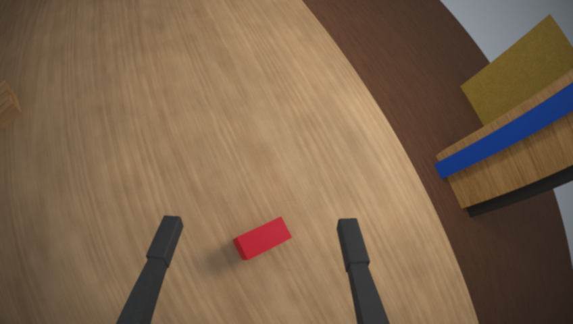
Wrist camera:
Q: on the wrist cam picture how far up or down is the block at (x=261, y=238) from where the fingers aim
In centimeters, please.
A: It's 4.9 centimetres down.
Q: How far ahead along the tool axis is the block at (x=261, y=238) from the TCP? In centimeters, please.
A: 3.4 centimetres or so.
